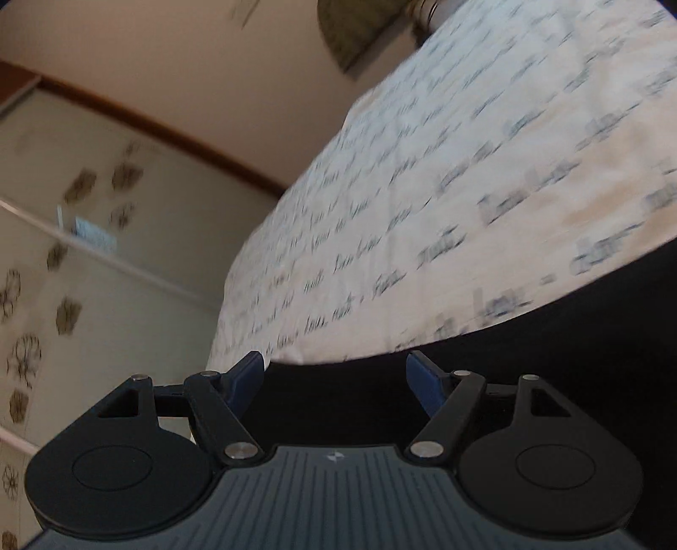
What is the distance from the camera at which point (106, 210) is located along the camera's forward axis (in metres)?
1.045

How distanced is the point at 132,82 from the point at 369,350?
173.1 centimetres

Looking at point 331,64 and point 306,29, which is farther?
point 331,64

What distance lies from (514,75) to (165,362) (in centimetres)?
116.3

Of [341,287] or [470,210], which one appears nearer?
[470,210]

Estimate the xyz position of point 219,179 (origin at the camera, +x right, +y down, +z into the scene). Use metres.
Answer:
(-0.609, -0.551, 1.507)

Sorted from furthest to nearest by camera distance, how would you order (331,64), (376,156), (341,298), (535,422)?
(331,64), (376,156), (341,298), (535,422)

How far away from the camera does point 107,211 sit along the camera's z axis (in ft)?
3.438

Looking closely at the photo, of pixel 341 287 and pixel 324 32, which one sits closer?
pixel 341 287

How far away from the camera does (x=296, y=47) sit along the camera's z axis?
3.347ft

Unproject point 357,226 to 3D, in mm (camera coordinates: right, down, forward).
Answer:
(25, -67, 359)

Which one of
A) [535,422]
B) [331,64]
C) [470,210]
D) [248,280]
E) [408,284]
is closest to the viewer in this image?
[535,422]

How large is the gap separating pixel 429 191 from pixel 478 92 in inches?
4.98

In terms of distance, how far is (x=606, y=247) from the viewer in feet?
0.380

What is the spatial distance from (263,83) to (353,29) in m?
0.471

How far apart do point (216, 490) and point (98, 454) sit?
28 mm

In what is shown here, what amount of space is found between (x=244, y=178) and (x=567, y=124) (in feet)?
5.357

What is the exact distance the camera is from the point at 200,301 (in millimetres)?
1147

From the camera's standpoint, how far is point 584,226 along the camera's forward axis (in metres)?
0.131

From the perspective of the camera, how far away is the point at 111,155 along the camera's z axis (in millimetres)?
1142

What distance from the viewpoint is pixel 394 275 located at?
0.870ft

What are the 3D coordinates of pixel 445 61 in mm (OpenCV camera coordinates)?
(152, -310, 338)

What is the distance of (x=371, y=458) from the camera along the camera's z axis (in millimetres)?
53
